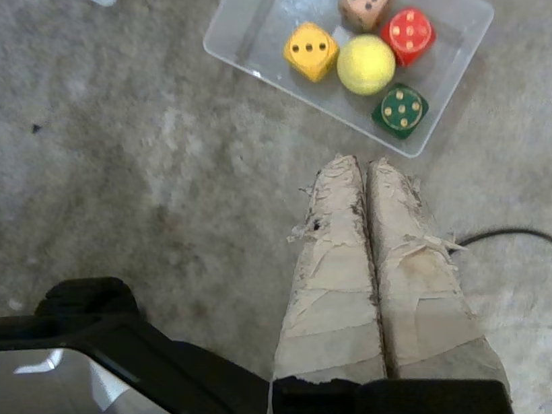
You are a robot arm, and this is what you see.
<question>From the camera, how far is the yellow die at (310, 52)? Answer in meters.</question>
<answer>0.47 meters.</answer>
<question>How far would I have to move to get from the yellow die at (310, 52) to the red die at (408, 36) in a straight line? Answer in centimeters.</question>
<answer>11 centimeters.</answer>
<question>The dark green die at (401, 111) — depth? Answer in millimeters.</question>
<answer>460 millimeters.</answer>
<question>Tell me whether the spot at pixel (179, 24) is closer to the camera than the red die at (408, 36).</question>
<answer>No.</answer>
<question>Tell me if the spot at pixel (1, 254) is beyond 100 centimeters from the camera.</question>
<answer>No.</answer>
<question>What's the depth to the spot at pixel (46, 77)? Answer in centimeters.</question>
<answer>59 centimeters.</answer>
